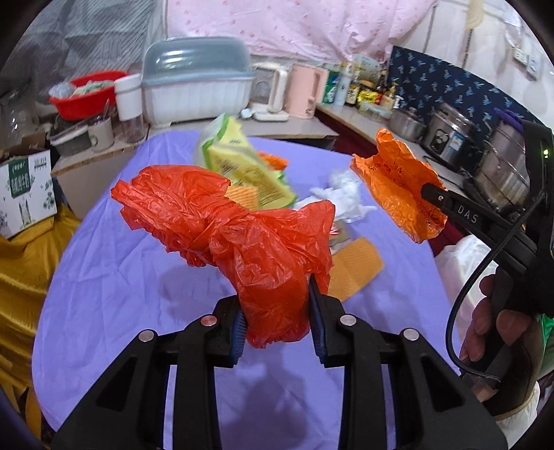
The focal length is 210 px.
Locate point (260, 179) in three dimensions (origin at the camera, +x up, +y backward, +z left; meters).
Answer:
(0.057, -0.268, 0.023)

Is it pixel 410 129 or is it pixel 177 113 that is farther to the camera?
pixel 410 129

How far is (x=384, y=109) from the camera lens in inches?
35.30

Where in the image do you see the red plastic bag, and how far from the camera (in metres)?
(242, 239), 0.107 metres

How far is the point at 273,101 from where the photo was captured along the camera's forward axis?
2.264ft

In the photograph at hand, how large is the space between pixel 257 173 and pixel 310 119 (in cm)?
73.2

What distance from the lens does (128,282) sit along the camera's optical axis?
21.7 centimetres

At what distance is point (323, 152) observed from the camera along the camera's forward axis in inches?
21.66

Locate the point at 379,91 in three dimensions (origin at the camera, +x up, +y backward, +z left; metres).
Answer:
(0.766, -0.948, -0.586)

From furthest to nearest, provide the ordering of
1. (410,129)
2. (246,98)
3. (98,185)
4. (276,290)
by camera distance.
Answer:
(410,129), (246,98), (98,185), (276,290)

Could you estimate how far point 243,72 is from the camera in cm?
57.4

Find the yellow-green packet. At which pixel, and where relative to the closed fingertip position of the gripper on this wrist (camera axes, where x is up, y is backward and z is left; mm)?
(242, 166), offset (105, -118, 42)

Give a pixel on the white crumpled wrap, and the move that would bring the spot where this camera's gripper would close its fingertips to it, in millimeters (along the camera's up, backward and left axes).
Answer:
[343,194], offset (90, -241, -119)

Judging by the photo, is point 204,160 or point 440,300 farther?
point 440,300

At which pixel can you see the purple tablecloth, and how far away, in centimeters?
(114, 277), 21.5 centimeters

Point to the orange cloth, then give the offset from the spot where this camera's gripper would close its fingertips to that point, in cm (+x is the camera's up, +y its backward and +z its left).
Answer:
[353,273], offset (-3.3, -14.3, -10.4)

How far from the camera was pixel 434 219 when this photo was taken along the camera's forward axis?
17.2 centimetres

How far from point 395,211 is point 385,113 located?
93.5cm

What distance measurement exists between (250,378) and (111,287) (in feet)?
0.67

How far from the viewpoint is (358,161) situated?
0.23 metres

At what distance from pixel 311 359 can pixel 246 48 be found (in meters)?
0.89

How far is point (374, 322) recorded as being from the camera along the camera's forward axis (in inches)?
9.64
